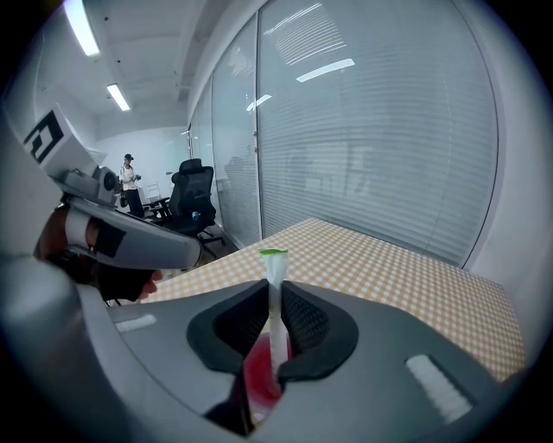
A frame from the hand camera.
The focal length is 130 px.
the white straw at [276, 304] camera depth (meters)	0.099
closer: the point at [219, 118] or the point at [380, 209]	point at [380, 209]
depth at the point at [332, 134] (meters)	0.431
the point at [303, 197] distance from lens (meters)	0.624
